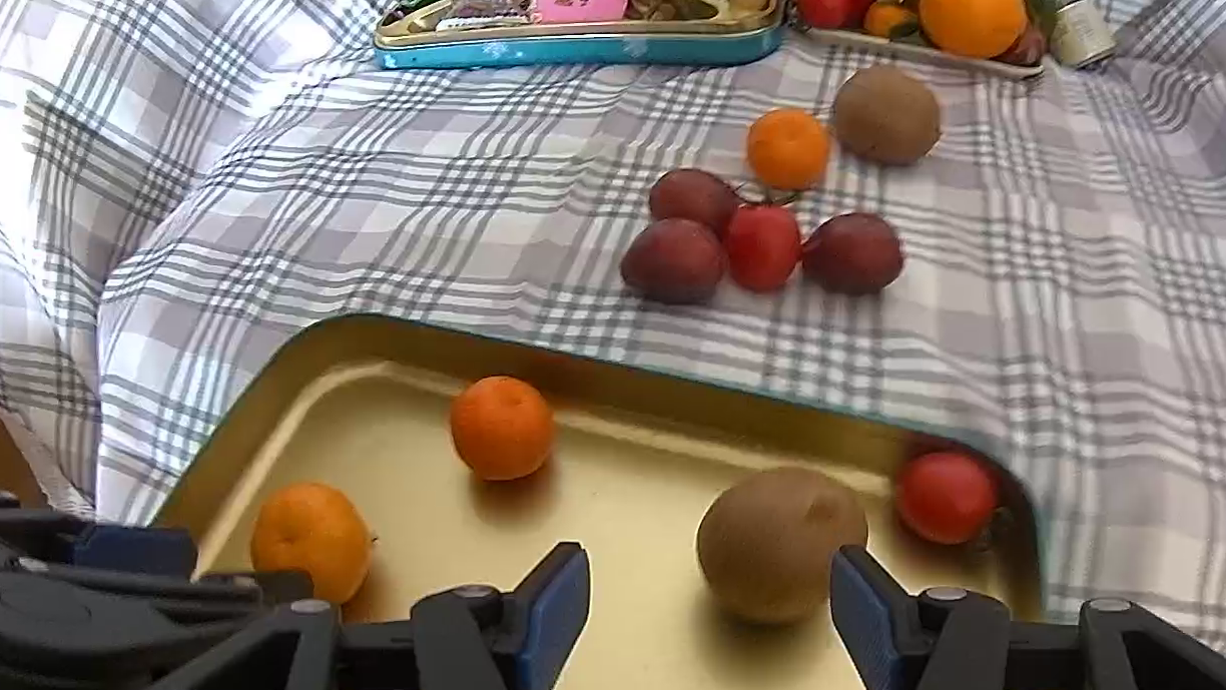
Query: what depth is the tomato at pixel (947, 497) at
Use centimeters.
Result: It's 25.8 centimeters away.
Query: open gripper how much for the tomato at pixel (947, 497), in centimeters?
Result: It's about 3.9 centimeters across.
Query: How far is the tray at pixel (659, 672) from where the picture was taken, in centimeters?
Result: I'd say 23.6 centimeters.
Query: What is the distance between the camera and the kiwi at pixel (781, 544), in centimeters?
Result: Roughly 22.3 centimeters from the viewpoint.
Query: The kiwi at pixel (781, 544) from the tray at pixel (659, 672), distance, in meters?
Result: About 0.063 meters, straight-line.
